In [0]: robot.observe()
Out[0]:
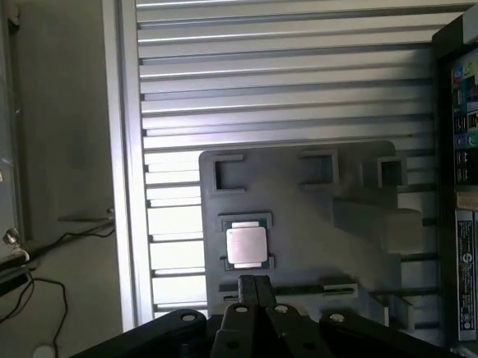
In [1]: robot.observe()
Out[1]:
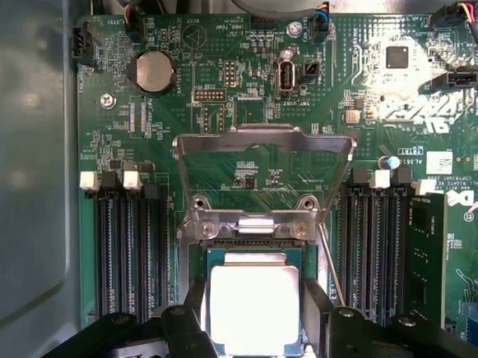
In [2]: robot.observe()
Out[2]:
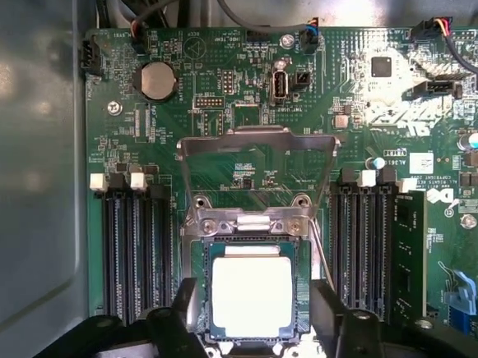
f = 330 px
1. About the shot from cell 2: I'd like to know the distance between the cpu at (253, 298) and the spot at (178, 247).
4.9 cm.
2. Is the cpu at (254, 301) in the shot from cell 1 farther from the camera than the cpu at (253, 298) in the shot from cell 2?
No.
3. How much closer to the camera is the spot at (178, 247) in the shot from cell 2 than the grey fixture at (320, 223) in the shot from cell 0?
17.9 cm.
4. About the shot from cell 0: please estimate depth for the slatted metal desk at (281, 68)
36.1 cm.
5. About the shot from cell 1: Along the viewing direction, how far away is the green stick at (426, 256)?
14.6 cm.
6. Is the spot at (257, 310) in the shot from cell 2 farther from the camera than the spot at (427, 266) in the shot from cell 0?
No.
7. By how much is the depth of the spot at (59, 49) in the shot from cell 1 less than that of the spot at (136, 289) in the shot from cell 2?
2.3 cm.
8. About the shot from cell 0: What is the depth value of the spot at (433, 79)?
35.6 cm.
